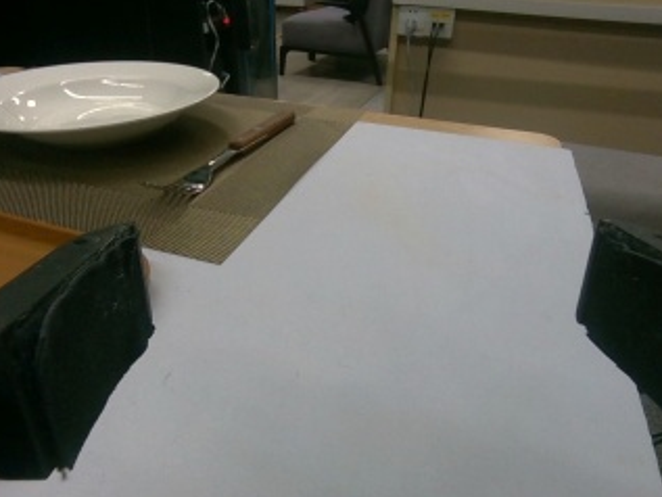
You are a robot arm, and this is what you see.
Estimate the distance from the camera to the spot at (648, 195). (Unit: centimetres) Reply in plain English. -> Estimated at 192.6cm.
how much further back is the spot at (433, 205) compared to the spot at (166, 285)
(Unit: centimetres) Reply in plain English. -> by 7.6cm
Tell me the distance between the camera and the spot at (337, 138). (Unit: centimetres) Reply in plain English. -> Close to 40.8cm.
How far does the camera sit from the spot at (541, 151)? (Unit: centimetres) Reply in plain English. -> Somewhere near 39.6cm.
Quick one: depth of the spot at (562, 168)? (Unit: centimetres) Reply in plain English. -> The depth is 36.5cm.
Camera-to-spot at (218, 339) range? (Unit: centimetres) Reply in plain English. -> Around 19.9cm.
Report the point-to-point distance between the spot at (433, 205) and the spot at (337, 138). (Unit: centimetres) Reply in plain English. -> Somewhere around 13.9cm.
